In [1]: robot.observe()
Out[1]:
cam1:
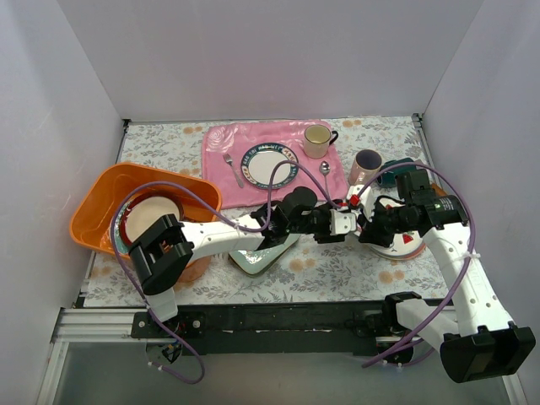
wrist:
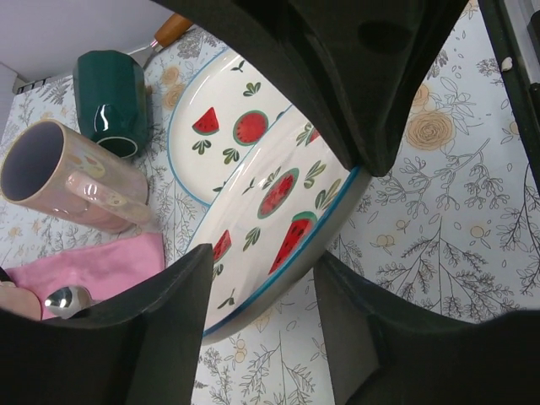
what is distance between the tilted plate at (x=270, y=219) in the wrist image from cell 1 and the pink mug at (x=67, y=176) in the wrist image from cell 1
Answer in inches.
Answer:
around 8.0 inches
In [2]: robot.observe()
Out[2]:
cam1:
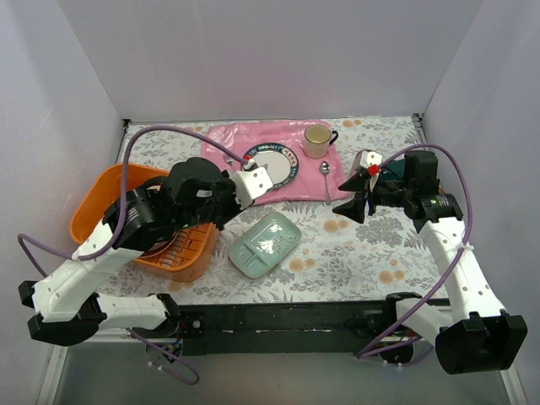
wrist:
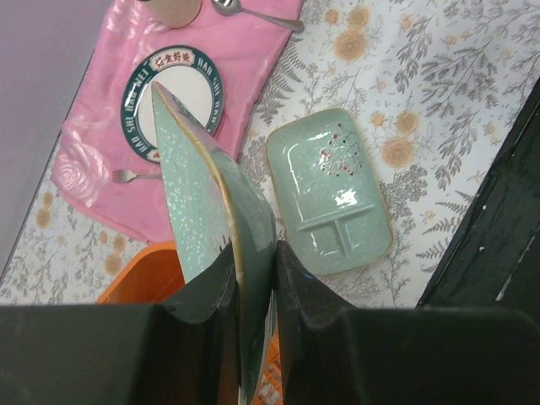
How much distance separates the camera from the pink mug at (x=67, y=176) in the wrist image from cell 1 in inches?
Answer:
around 11.3 inches
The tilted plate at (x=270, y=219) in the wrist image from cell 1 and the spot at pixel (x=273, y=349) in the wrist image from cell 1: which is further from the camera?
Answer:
the spot at pixel (x=273, y=349) in the wrist image from cell 1
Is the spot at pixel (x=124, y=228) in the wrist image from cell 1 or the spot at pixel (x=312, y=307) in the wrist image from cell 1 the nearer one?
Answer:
the spot at pixel (x=312, y=307) in the wrist image from cell 1
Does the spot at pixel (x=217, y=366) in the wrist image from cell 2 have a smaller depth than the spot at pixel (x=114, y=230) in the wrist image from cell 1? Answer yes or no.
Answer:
yes
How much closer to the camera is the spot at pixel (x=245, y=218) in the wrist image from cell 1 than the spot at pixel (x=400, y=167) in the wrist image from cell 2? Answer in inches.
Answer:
8.8 inches
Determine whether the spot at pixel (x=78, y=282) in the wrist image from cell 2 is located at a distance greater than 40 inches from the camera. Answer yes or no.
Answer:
no
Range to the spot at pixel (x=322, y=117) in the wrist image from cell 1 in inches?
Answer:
around 3.6 inches
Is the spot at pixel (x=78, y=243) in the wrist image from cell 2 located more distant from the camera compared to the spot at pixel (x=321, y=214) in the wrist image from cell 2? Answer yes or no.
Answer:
yes
